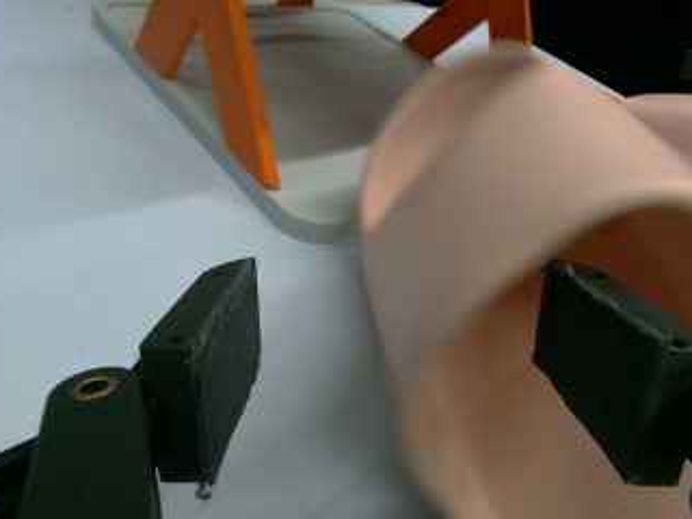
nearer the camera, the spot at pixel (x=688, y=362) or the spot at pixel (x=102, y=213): The spot at pixel (x=688, y=362).
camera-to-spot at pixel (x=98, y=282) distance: 0.170 meters.
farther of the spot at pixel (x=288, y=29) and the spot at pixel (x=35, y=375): The spot at pixel (x=288, y=29).
